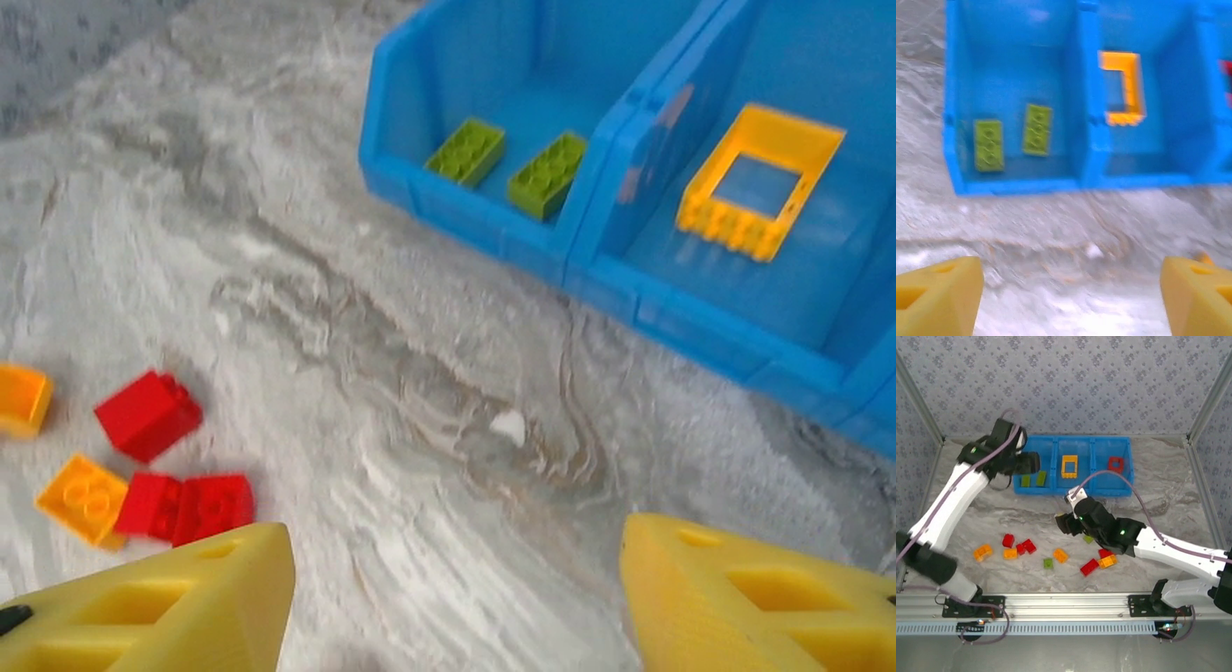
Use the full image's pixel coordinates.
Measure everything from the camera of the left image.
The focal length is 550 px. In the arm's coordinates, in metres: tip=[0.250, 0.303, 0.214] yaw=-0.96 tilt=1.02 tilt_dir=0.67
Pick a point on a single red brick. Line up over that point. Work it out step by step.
Single red brick: pixel (147, 412)
Where the gripper would land: (495, 635)
Offset right in the image ≈ -0.182 m
Offset up in the image ≈ 0.108 m
Image right, in the arm's axes = (cos(yaw), sin(yaw)) = (cos(-0.96), sin(-0.96)) = (0.574, -0.819)
Image up, in the arm's axes = (-sin(yaw), cos(yaw)) = (0.819, 0.574)
Move = offset right × image right + offset up × image up = -0.182 × (0.574, -0.819) + 0.108 × (0.819, 0.574) = (-0.016, 0.211) m
Target = tip + move = (0.250, 0.303) + (-0.016, 0.211) = (0.234, 0.514) m
Length of the move = √((-0.016)² + 0.211²) = 0.212 m
Lined up before the move (within 0.02 m)? 0.212 ≥ 0.02, so no
